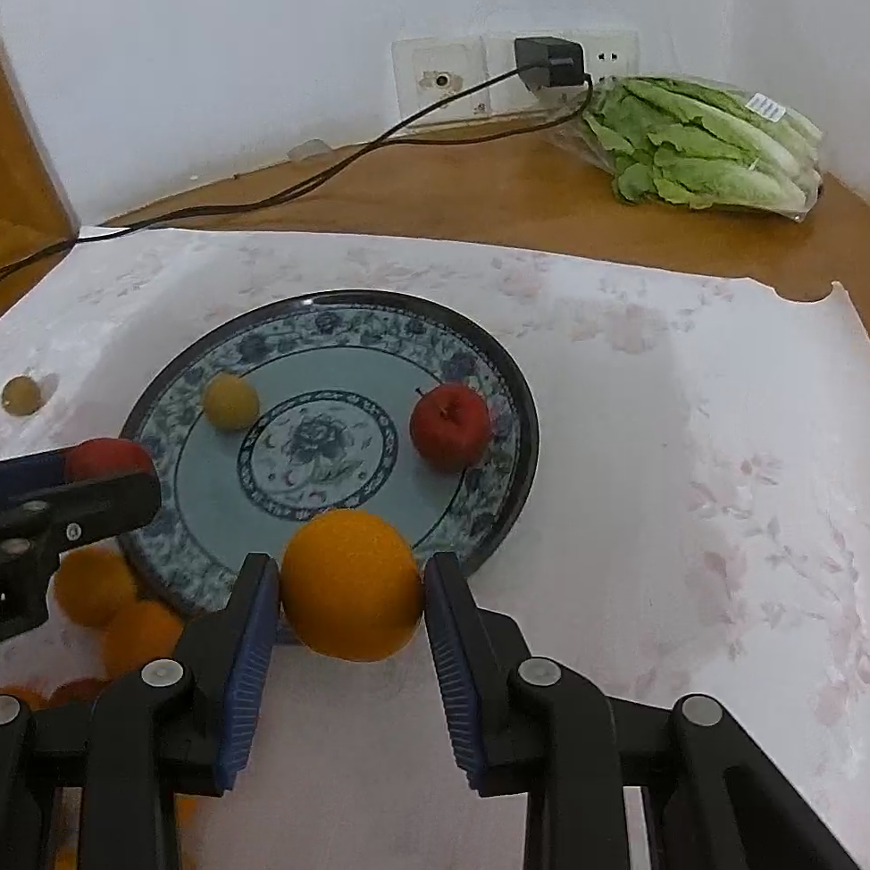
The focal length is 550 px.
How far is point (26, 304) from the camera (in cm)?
37.7
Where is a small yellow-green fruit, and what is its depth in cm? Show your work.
Position in the image: (231, 402)
Edge pixels: (230, 373), (230, 430)
Apparent span = 430 - 373 = 57 px
Real span ≈ 2.5 cm
Distance from the camera = focal length × real span / apparent span = 550 × 2.5 / 57 = 24.1 cm
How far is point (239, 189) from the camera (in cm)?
44.5
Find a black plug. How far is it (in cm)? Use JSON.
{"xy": [555, 63], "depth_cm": 36.2}
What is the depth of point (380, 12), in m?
0.383
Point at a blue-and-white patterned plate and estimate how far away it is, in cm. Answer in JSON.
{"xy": [336, 365], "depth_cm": 25.8}
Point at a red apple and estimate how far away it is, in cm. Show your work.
Position in the image: (450, 426)
Edge pixels: (434, 388), (468, 466)
Apparent span = √((468 - 434)² + (466 - 388)²) = 85 px
Real span ≈ 3.0 cm
Distance from the camera = focal length × real span / apparent span = 550 × 3.0 / 85 = 19.4 cm
